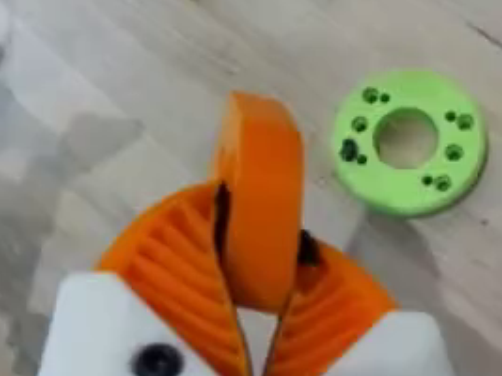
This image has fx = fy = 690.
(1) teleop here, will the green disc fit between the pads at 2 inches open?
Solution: No
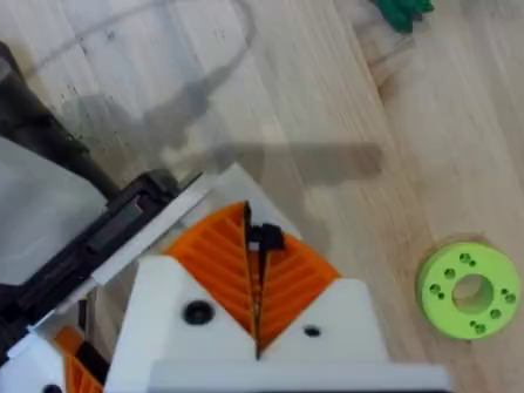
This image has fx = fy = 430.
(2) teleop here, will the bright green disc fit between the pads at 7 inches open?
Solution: Yes
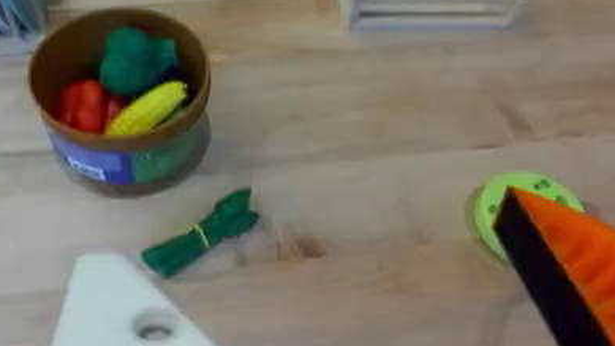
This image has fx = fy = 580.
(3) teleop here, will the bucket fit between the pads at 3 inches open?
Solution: No
